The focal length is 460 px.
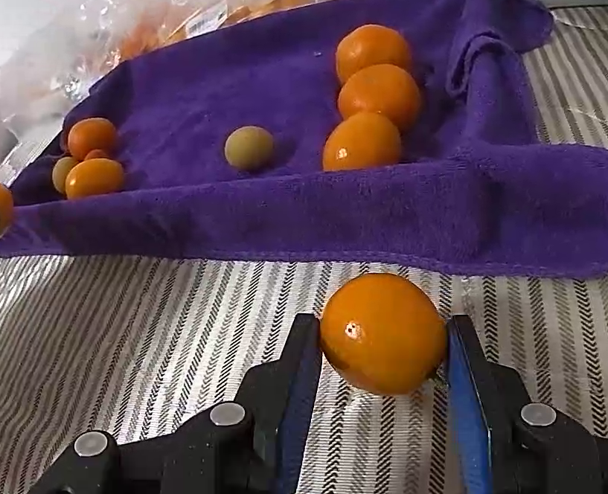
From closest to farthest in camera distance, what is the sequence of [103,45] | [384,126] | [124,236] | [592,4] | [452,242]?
[452,242] < [384,126] < [124,236] < [592,4] < [103,45]

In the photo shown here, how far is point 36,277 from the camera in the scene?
0.888 feet

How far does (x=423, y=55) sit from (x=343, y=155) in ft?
0.382

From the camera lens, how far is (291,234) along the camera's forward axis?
18.1 centimetres

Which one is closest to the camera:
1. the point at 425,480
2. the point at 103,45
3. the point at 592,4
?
the point at 425,480

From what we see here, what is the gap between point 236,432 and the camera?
7.8 centimetres

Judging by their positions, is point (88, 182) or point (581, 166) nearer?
point (581, 166)

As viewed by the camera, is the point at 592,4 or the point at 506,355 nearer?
the point at 506,355

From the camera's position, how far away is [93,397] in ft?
0.598

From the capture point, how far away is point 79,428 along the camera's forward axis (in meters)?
0.173

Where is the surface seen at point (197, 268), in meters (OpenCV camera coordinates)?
(-0.050, 0.010, 0.212)

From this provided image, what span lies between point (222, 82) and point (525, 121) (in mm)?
248

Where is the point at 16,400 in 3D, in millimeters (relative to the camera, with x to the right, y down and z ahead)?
(-156, 83, 199)

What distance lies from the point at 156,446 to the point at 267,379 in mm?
28

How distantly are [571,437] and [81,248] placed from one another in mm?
261

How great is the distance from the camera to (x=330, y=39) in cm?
30.9

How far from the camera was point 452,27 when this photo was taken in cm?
24.8

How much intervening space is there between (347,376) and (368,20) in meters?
0.262

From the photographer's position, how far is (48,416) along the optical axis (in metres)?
0.184

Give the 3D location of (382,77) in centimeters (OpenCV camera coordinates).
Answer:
(3.5, -7.9, 20.1)

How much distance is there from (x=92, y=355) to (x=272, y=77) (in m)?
0.223

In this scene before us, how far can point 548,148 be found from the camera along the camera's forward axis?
0.426ft

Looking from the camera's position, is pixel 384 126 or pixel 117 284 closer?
pixel 384 126
